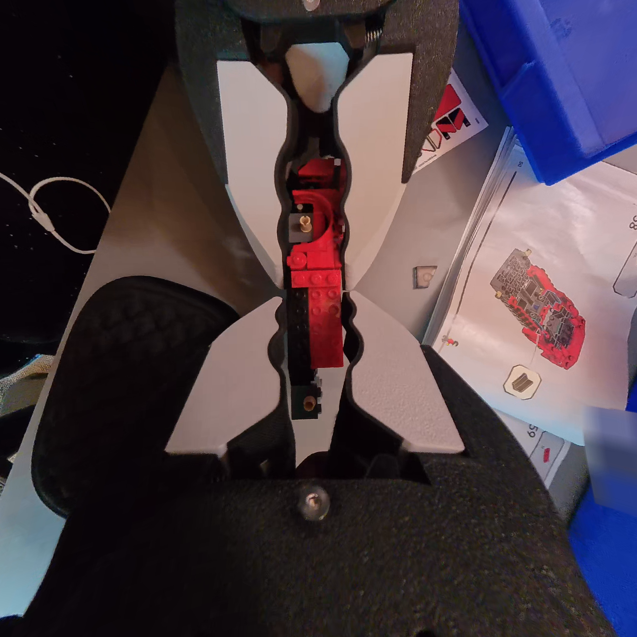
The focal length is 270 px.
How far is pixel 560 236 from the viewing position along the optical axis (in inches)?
7.56

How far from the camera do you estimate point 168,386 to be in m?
0.08

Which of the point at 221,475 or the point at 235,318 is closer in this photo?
the point at 221,475

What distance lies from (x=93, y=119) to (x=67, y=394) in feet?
0.60

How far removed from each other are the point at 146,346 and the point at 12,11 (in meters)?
0.17

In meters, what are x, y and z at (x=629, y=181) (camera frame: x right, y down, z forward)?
(0.223, -0.098, 0.191)

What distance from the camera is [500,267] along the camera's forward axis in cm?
19.0

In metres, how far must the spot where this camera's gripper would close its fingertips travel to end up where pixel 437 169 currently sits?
0.14

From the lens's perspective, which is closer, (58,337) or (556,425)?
(556,425)

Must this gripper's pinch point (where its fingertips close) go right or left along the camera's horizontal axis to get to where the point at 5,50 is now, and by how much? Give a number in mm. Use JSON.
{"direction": "left", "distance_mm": 147}

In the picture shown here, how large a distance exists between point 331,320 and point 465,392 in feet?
0.22

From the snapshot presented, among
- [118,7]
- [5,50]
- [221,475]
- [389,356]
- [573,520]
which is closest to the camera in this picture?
[221,475]

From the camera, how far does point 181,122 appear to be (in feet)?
0.66

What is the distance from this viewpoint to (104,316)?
0.18m

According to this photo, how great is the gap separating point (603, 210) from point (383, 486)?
26.1 centimetres

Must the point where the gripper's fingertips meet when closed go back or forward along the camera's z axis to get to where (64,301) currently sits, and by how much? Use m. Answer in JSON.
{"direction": "forward", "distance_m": 0.063}

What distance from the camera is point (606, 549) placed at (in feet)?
0.54

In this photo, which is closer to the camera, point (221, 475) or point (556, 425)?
point (221, 475)

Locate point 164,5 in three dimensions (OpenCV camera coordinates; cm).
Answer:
(-10.5, -21.3, 18.2)

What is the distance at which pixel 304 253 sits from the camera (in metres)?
0.13

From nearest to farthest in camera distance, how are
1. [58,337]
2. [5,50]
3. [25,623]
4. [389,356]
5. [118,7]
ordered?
[25,623]
[389,356]
[5,50]
[118,7]
[58,337]

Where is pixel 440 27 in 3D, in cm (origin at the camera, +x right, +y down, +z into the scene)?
(4.0, -9.6, 8.8)

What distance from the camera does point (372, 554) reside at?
0.143 feet

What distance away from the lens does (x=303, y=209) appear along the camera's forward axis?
135 mm

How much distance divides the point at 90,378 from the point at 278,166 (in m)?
0.19

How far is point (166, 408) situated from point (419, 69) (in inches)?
5.37

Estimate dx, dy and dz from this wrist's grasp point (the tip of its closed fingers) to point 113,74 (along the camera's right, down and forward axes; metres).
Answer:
(-0.132, -0.150, 0.031)
